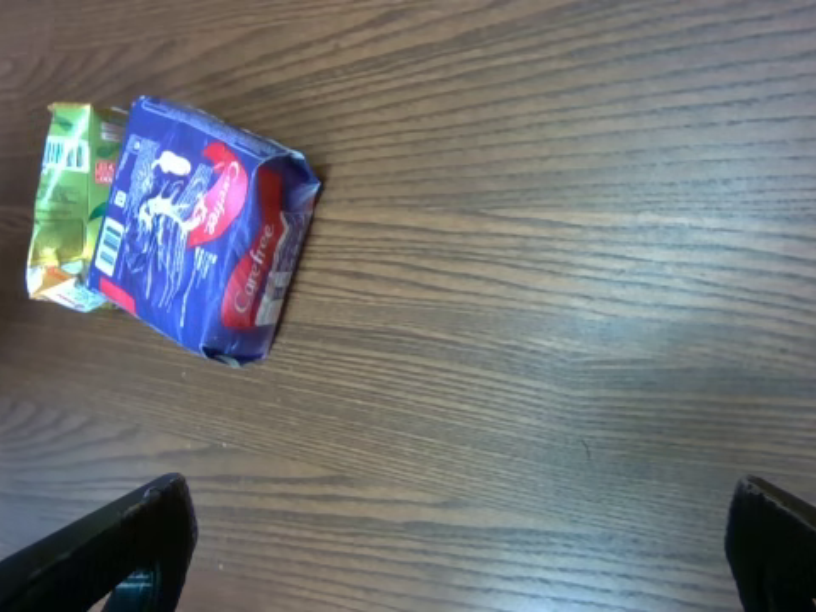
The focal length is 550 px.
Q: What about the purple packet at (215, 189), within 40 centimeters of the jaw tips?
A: yes
